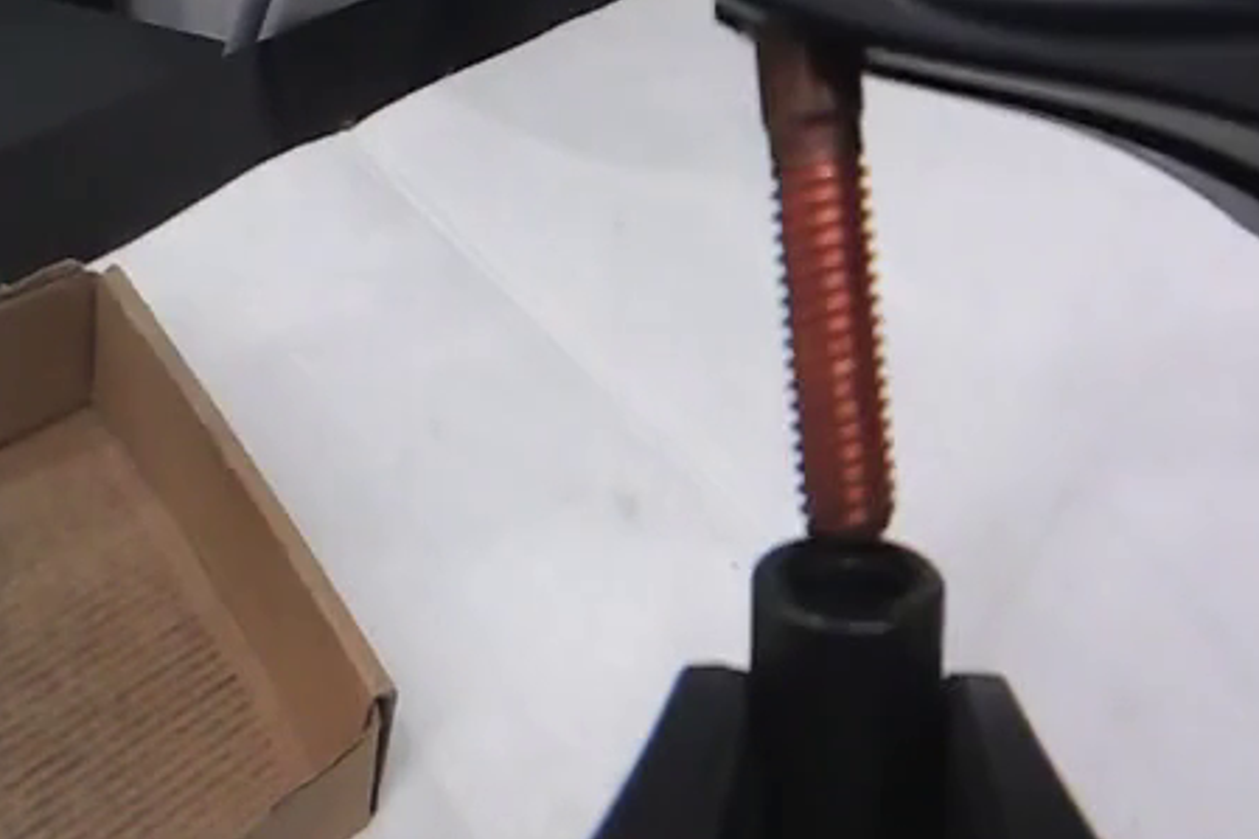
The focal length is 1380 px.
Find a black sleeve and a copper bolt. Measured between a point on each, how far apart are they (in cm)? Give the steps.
Black sleeve: pixel (839, 817), depth ~ 10.2 cm
Copper bolt: pixel (828, 312), depth ~ 10.6 cm
Gap in the image plane ~ 3.7 cm
Depth gap = 10.6 - 10.2 = 0.4 cm
Distance = sqrt(gap in the image plane**2 + depth gap**2) = sqrt(3.7**2 + 0.4**2) = 3.7 cm
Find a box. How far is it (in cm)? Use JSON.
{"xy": [99, 677], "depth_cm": 30.1}
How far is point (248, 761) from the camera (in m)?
0.296
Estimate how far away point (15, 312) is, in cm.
31.5
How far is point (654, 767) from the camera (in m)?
0.098
